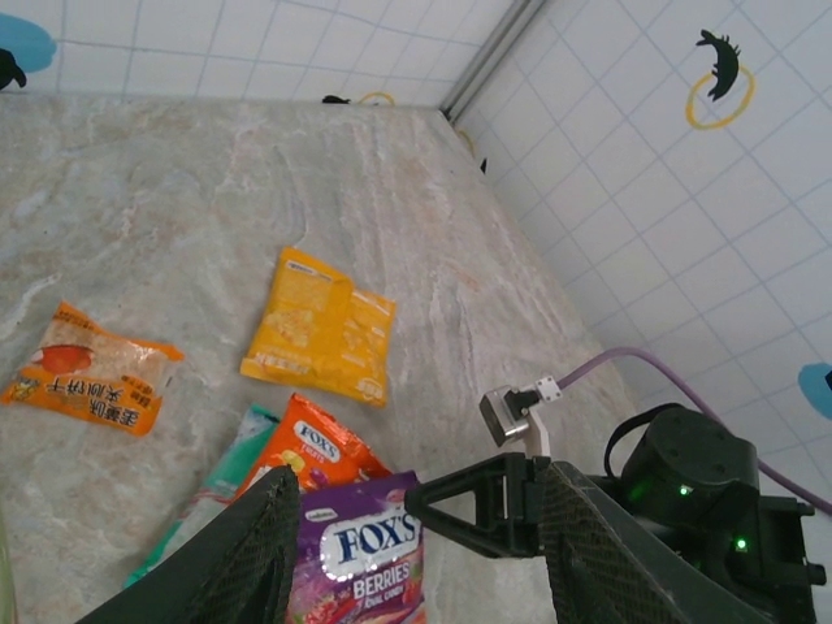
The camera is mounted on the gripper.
1. Relative to the bulging purple packet at (359, 566), which way is the small orange packet at (87, 373) in the photo: right or left?
left
2. Would a 6 centimeters advance of the gripper leave its fingertips short of the spot where they're even with the bulging purple packet at (359, 566)?
yep
3. Should the gripper move down or up in the image to stay away from the bulging purple packet at (359, 566)?
up
4. In the image, is the bulging purple packet at (359, 566) down or up with respect to the small orange packet at (87, 373)?
down
